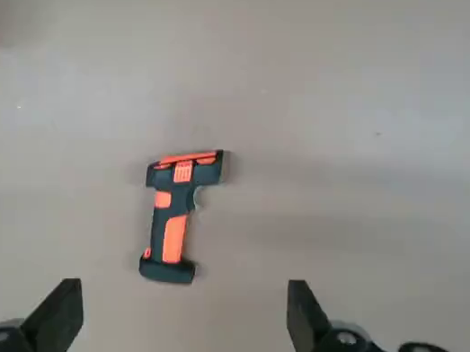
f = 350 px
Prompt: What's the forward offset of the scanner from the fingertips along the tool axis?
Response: About 30.3cm

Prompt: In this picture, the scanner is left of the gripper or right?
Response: Left

